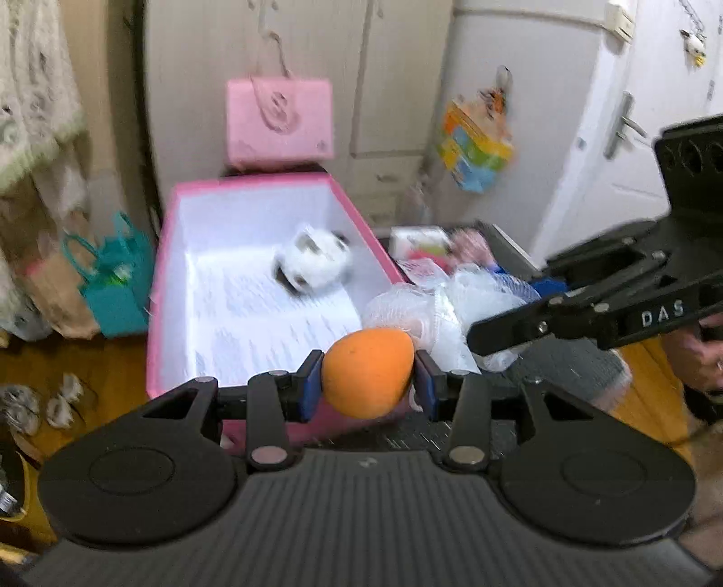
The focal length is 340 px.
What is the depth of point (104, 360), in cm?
95.4
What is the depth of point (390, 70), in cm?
104.6
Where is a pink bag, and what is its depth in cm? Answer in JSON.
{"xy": [280, 120], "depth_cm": 89.1}
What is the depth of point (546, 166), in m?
0.829
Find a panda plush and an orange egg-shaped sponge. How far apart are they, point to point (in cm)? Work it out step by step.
Panda plush: at (314, 267), depth ≈ 36.2 cm
Orange egg-shaped sponge: at (368, 373), depth ≈ 12.9 cm
Difference in the image plane ≈ 7.5 cm
Depth difference = 36.2 - 12.9 = 23.3 cm
Total distance = √(difference in the image plane² + depth difference²) = √(7.5² + 23.3²) = 24.5 cm
